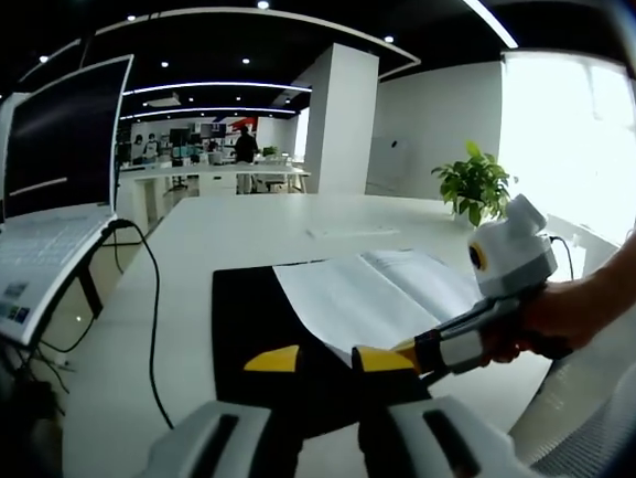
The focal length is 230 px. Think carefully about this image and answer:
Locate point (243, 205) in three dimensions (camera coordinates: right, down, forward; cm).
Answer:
(-29.1, -12.8, 86.2)

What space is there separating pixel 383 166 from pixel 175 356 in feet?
12.03

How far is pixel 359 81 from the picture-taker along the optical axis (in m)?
2.56

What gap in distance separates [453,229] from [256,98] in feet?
21.31

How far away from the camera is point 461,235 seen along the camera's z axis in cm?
73.3

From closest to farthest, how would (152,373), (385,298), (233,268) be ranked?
(152,373)
(385,298)
(233,268)

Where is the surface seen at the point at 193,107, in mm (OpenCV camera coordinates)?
(-3443, -3572, 4941)

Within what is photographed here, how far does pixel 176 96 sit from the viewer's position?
14.044 feet

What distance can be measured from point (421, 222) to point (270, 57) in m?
4.13

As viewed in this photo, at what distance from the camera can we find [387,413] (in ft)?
0.19

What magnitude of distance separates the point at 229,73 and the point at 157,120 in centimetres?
291.1

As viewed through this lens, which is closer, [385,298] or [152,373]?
[152,373]

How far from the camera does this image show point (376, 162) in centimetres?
352.9

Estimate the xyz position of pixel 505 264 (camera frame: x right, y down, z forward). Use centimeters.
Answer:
(13.6, 1.8, 12.8)

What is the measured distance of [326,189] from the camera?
9.827 feet

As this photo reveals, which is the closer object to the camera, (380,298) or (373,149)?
(380,298)

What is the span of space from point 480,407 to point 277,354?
0.24 metres

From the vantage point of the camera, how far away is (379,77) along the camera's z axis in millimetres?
3431

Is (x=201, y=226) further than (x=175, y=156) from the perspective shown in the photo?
No

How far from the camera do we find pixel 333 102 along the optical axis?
2571 millimetres

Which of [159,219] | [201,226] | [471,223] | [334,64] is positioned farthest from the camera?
[159,219]

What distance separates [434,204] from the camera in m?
1.31

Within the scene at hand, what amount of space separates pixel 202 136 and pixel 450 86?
4.62m
